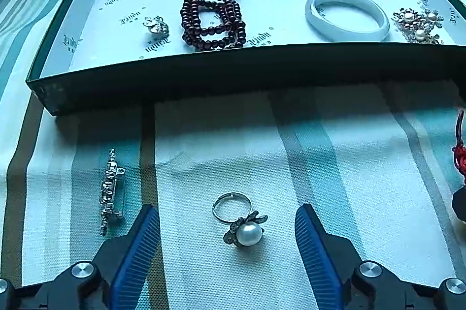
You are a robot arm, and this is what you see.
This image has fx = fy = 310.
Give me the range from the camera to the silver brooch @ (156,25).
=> 20.4 cm.
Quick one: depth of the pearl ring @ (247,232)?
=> 12.2 cm.
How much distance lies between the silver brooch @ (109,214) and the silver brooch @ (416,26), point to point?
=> 25.0 cm.
